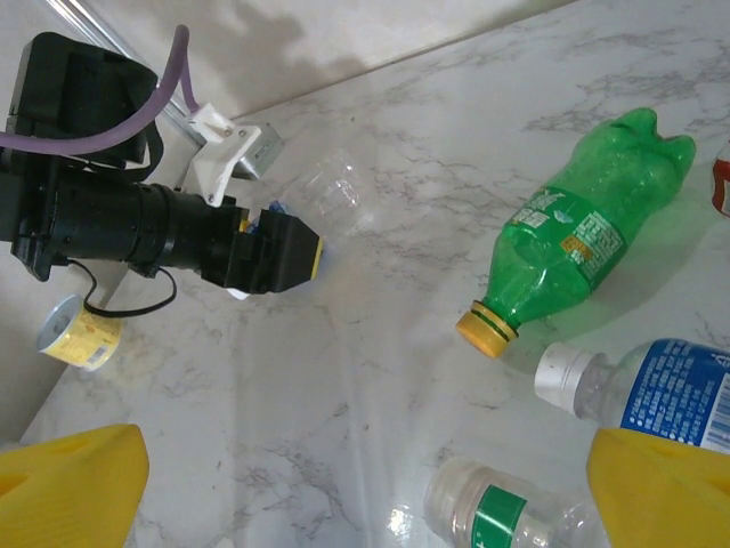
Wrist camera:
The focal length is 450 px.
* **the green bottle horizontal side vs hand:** right
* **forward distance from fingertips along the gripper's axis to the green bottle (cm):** 15
